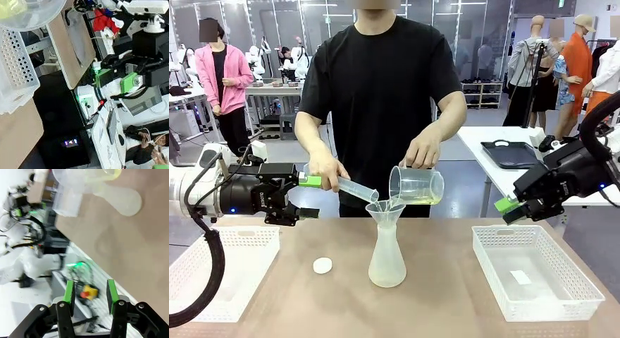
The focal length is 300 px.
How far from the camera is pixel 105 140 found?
6.723 ft

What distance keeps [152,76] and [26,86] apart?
391 millimetres

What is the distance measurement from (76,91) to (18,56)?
1147mm

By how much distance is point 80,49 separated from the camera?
2.219m

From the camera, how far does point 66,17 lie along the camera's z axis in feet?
6.827

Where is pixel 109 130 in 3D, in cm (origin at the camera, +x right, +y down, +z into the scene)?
(19.2, 34.9, 227.8)

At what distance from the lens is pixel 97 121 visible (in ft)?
6.487

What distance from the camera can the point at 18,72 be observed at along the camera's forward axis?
0.772 m

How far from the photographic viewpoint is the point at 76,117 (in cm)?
192.0

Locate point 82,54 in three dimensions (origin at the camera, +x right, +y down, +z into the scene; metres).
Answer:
(-0.011, -0.221, 2.217)

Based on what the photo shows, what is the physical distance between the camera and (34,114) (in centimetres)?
87.0

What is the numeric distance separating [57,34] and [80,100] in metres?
0.431

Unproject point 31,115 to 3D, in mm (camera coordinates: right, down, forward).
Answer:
(-152, 88, 846)

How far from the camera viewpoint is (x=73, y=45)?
204.7 cm

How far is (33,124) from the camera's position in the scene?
84.5 centimetres
